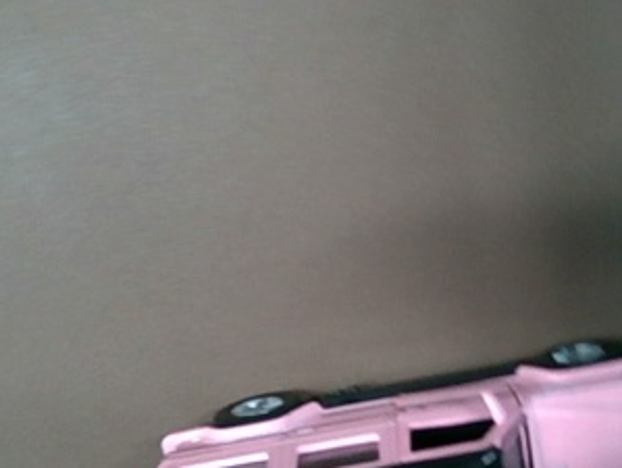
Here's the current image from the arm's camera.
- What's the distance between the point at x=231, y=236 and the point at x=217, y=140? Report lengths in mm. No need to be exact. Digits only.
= 23
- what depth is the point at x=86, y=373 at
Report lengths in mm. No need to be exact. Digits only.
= 205
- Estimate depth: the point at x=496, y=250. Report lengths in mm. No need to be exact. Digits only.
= 193
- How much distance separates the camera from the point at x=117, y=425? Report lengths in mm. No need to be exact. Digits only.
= 206
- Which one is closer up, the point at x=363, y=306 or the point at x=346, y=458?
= point at x=346, y=458
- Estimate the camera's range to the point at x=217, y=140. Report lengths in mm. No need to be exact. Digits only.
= 197
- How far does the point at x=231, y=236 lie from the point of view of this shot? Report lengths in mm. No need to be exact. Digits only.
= 199
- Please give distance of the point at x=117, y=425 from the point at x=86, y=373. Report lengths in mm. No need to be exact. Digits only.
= 15
